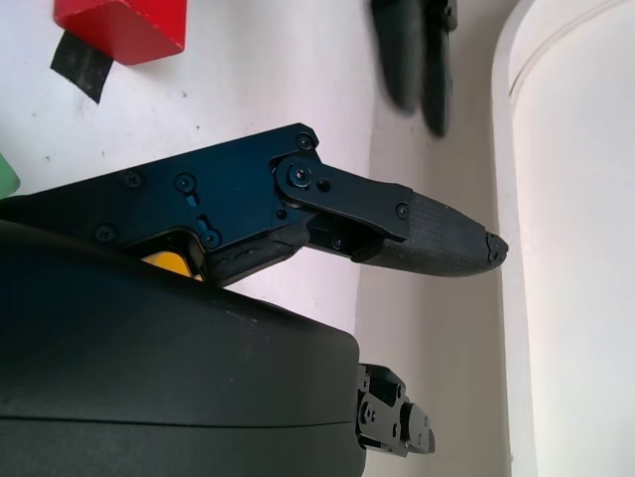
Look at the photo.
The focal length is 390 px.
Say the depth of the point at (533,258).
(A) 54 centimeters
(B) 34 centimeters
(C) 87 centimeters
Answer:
(C)
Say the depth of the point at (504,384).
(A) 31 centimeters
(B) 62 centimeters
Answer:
(B)
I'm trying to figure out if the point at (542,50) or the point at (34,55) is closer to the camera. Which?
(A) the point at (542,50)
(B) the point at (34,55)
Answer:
(B)
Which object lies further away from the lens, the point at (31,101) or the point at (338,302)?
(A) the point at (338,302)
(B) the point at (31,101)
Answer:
(A)
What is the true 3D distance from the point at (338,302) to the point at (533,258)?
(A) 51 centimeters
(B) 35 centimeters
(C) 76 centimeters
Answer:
(A)
